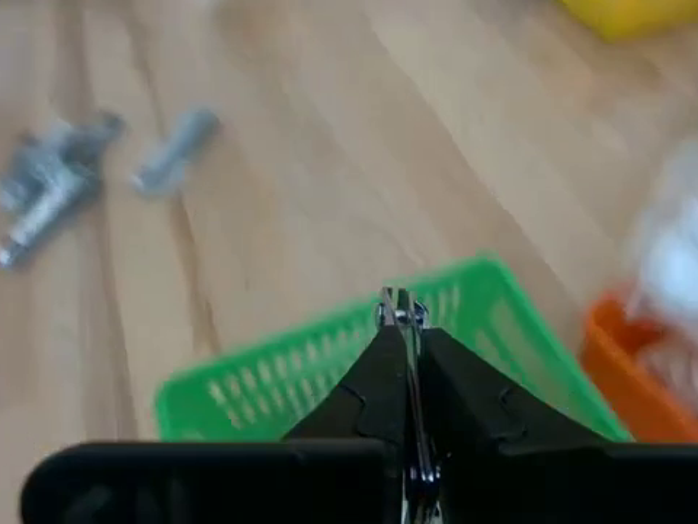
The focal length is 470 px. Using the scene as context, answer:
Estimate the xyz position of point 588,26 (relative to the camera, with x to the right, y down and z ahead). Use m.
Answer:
(0.203, -0.199, 0.389)

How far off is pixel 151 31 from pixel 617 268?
1.341 ft

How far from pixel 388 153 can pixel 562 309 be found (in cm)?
14.8

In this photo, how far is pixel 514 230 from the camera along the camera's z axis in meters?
0.28

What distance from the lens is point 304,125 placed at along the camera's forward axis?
33.4 centimetres

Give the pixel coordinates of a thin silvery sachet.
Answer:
(400, 312)

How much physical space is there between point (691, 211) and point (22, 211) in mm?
363

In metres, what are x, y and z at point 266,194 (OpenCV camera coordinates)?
(-0.052, -0.043, 0.300)

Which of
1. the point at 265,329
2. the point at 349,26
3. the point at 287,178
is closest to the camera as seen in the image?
the point at 265,329

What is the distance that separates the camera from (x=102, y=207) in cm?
29.9

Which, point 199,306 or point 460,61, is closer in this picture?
point 199,306

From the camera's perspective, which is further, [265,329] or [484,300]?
[265,329]

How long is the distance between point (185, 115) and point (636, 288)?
0.31 metres

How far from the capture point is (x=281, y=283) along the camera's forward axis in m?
0.26

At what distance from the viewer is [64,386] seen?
0.23m

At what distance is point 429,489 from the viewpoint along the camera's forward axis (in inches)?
3.17

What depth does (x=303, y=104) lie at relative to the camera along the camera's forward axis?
1.140ft

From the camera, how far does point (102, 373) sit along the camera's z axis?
0.24 meters
